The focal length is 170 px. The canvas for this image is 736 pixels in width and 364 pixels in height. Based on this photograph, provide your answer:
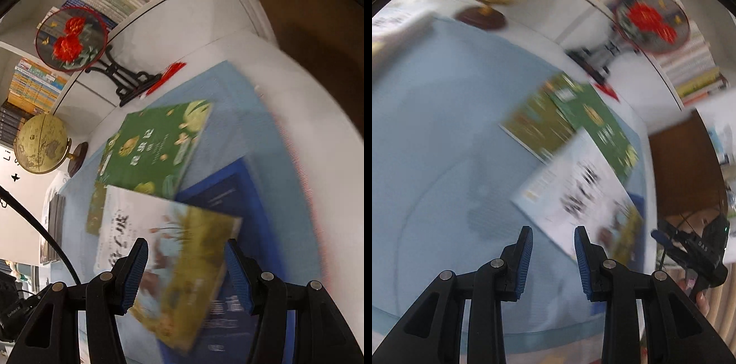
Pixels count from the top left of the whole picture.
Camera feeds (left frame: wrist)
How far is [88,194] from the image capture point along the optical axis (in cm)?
36.3

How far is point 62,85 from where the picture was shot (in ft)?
1.32

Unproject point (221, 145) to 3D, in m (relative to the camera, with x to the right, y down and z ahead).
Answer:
(0.045, -0.042, 0.191)

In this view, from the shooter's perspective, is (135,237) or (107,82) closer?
(135,237)

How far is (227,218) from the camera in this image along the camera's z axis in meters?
0.15

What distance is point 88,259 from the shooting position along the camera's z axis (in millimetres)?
284

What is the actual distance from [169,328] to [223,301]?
0.258ft

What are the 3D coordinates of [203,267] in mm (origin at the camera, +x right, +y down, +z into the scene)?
(20, 81, 148)

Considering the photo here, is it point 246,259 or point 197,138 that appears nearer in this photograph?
point 246,259

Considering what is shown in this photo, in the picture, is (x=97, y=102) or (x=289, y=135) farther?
(x=97, y=102)

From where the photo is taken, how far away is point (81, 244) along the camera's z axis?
321 mm

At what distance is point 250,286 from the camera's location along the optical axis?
6.5 centimetres

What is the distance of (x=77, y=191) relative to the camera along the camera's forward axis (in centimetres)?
42.0

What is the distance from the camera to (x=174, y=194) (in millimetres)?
202

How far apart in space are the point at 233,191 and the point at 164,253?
100 mm

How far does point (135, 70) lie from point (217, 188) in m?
0.42

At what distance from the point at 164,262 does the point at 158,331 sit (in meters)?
0.09
